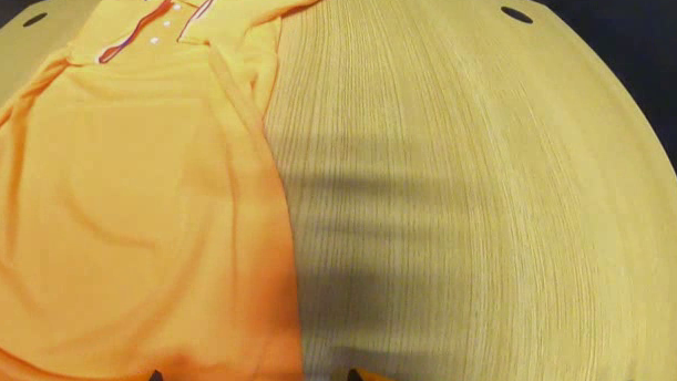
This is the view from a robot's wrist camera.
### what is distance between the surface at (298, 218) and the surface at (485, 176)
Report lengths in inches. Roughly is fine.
Approx. 5 in

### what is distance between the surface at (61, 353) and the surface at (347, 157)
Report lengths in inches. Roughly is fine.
Approx. 9 in

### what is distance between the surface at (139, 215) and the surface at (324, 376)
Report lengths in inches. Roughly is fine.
Approx. 6 in

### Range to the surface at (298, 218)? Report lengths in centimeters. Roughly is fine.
Approx. 20 cm

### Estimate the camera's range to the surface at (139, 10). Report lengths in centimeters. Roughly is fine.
Approx. 34 cm

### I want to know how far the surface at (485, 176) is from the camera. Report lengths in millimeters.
Approx. 234 mm

